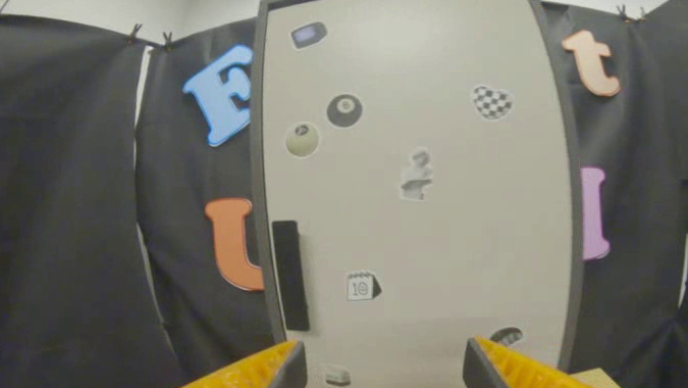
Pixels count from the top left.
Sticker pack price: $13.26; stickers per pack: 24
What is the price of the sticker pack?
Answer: The sticker pack costs $13.26.
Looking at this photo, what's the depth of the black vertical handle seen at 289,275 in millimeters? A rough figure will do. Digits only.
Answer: 395
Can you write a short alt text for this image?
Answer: A robot gripper faces a pale, sticker-dotted panel with a black handle, with colourful letters on the dark cloth around it.
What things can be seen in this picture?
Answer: In view are a pale panel with a black handle, several stickers, colourful letters, black curtains with clips, and two orange gripper fingers.
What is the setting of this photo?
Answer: A pale panel with a dark frame stands in front of black curtains in a room with white walls.
